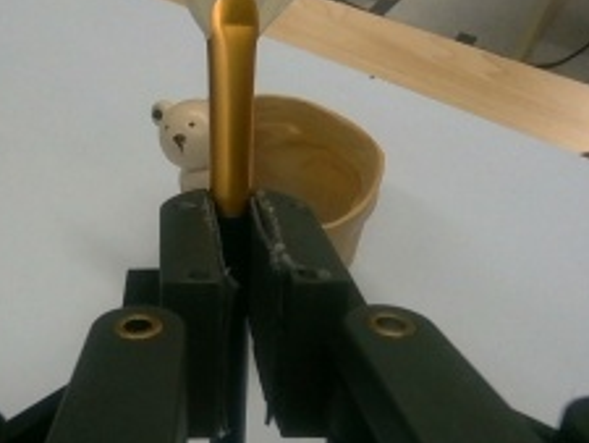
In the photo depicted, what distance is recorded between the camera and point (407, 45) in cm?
45.2

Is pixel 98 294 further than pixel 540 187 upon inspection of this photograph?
No

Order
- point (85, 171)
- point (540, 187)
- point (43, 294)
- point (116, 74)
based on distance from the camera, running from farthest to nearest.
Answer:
point (116, 74)
point (540, 187)
point (85, 171)
point (43, 294)

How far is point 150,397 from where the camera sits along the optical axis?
0.194 ft

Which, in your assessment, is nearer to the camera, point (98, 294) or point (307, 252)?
point (307, 252)

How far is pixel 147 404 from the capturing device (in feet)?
0.19

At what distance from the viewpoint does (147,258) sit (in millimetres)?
279

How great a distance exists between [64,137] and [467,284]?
23.8 cm

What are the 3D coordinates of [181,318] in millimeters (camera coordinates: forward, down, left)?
(74, 13, 15)

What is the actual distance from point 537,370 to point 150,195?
203 millimetres

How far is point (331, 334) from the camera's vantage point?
3.11 inches

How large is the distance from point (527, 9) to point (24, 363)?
1937 mm

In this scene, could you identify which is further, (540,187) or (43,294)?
(540,187)

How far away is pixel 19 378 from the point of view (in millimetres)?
231

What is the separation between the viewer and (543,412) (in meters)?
0.25

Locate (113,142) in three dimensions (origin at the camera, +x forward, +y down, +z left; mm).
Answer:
(330, -47, 107)

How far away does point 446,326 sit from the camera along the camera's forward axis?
0.27m

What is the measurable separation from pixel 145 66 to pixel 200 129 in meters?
0.21

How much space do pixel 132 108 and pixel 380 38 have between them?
0.21 metres

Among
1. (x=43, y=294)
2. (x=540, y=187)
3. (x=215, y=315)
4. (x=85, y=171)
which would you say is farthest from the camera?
(x=540, y=187)

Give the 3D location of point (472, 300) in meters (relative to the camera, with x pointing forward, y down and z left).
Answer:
(0.284, 0.037, -0.082)

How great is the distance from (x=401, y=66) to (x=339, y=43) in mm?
51

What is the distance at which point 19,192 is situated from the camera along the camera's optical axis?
0.30m
